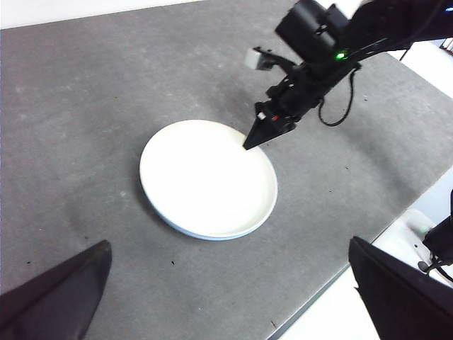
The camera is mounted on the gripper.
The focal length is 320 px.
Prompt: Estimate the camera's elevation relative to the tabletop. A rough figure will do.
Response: 44 cm

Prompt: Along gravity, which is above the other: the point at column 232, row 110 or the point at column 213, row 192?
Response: The point at column 213, row 192

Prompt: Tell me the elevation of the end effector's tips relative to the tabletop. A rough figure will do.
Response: 33 cm

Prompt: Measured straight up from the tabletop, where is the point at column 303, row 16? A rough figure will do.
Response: 26 cm

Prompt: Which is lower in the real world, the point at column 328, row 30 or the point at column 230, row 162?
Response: The point at column 230, row 162

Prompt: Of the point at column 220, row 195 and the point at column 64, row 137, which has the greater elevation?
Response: The point at column 220, row 195

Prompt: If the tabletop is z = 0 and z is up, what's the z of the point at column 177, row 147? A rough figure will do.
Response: 3 cm

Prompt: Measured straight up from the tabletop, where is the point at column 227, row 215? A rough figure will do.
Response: 2 cm

